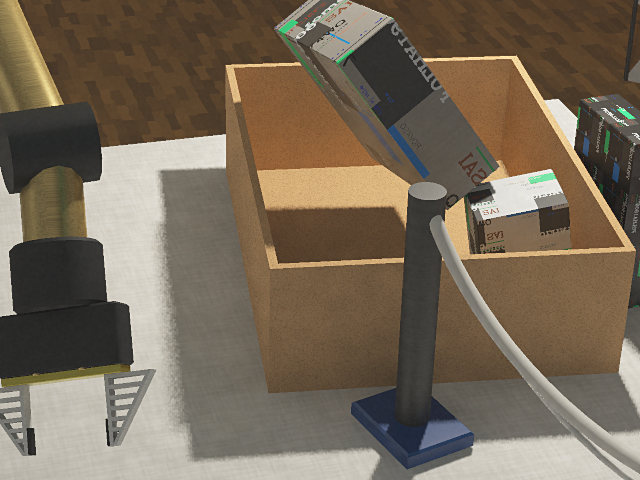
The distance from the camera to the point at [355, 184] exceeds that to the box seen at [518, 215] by 1 foot.
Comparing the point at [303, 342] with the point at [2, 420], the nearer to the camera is the point at [2, 420].
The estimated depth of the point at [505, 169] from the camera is 6 feet.
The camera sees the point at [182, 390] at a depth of 4 feet.
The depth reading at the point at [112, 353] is 4 feet.
